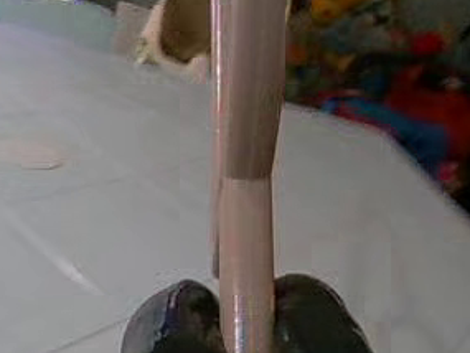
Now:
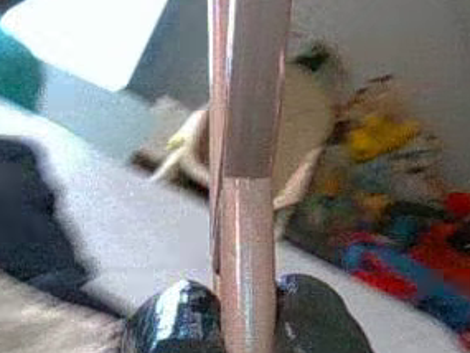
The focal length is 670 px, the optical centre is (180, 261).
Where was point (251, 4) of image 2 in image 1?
moved
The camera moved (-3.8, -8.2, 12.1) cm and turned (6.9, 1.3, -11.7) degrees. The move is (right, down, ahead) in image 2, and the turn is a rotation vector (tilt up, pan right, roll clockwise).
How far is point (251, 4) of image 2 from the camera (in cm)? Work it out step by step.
Match in image 1: it moved, so can't triangulate
Depth by eye ≈ 8.5 cm
